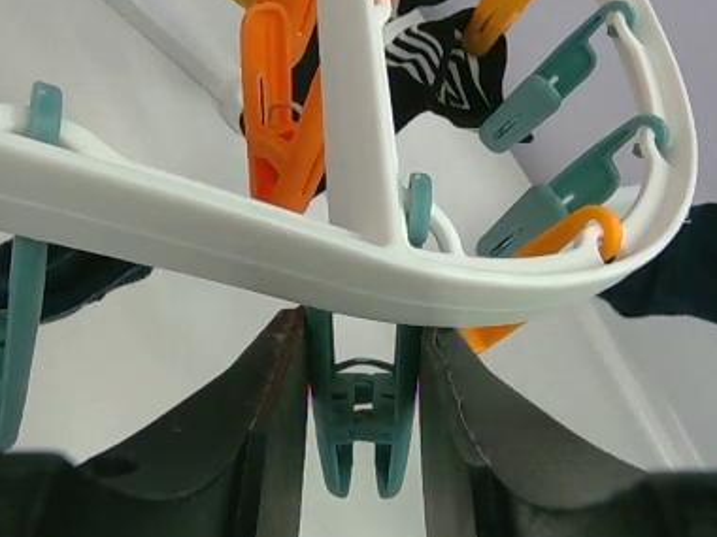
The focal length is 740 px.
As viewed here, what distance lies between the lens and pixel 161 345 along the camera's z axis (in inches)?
19.83

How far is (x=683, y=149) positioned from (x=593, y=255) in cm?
6.8

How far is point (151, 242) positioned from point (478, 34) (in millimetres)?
235

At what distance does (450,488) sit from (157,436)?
0.113 ft

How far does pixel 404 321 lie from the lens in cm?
12.1

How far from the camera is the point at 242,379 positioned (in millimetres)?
107

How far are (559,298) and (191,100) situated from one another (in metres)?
0.55

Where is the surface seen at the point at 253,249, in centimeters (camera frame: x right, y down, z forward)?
(-1.5, -0.3, 10.2)

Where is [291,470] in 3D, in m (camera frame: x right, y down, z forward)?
(-0.010, 0.030, 0.113)

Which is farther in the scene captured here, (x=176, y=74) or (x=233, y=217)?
(x=176, y=74)

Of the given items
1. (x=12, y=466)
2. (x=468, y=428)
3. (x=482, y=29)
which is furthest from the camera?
(x=482, y=29)

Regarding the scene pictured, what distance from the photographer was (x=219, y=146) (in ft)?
2.06

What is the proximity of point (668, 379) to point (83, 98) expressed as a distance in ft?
2.07

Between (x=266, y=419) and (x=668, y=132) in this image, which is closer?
(x=266, y=419)

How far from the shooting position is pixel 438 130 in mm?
804

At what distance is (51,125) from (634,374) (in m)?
0.77

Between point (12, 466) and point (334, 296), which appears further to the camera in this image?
point (334, 296)

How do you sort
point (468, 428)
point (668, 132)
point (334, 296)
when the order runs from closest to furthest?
point (468, 428) → point (334, 296) → point (668, 132)

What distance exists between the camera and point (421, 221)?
12.4 cm

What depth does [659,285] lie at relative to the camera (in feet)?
1.42

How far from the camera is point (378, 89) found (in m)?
0.13

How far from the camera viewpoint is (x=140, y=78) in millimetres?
616

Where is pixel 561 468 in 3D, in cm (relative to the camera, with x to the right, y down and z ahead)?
(2.0, 2.0, 7.5)
